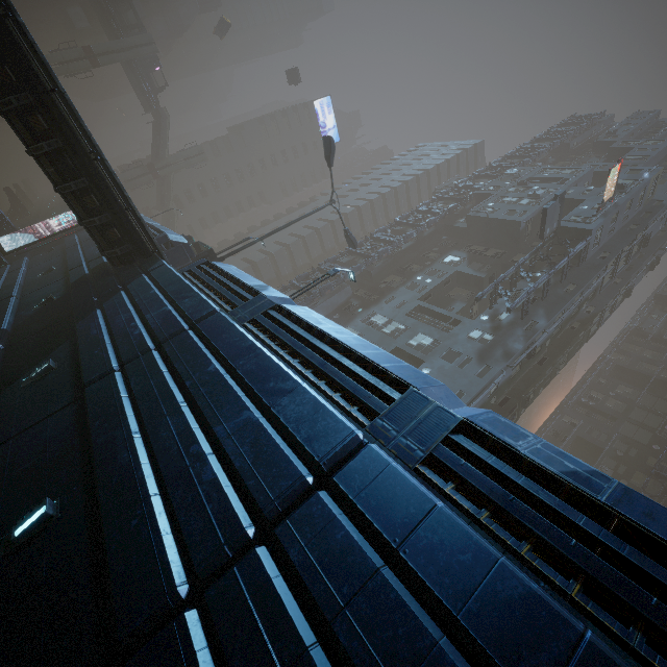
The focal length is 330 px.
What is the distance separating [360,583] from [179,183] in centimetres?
7763

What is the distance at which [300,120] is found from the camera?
7662 cm

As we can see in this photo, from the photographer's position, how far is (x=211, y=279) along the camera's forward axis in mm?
12031

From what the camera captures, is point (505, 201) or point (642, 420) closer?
point (505, 201)

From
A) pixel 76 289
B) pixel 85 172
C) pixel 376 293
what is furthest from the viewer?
pixel 376 293

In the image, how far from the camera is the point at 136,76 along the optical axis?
4797 centimetres

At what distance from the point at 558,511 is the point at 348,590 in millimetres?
2586

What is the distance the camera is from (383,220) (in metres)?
61.2

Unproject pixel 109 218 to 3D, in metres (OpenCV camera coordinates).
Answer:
(-8.91, -4.59, 13.30)

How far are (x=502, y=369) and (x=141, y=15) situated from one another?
79270mm

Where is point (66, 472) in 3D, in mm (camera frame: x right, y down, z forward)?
(-4869, 2534, 6074)

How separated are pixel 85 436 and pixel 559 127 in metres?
75.3

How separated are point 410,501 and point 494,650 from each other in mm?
1401

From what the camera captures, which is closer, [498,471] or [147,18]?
[498,471]

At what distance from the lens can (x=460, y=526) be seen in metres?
3.63

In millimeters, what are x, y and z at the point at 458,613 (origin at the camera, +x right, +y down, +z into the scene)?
(1156, 2597, 3096)

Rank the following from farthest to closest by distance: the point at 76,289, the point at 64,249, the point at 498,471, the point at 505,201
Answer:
the point at 505,201
the point at 64,249
the point at 76,289
the point at 498,471

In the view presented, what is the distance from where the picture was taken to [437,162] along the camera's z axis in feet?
216

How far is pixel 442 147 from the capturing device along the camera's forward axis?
7369 cm

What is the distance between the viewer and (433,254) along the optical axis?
37812 mm

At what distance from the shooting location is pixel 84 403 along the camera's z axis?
7.39 meters

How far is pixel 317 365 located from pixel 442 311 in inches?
975

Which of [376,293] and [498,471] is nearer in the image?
[498,471]
